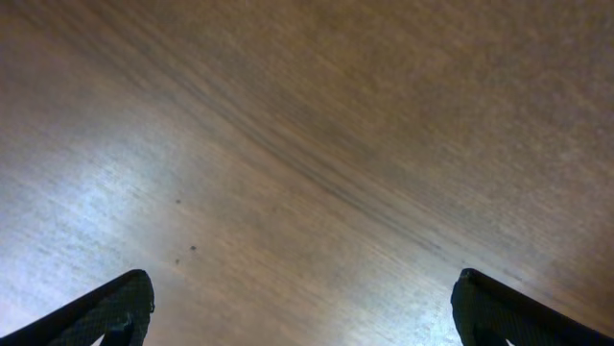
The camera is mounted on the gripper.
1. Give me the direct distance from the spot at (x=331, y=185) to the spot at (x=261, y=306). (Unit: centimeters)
approx 10.0 cm
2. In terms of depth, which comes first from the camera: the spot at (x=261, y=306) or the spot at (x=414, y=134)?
That's the spot at (x=414, y=134).
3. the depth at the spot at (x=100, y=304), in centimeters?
Roughly 7.1 cm.
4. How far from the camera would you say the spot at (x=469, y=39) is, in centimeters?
15.0 cm, roughly.
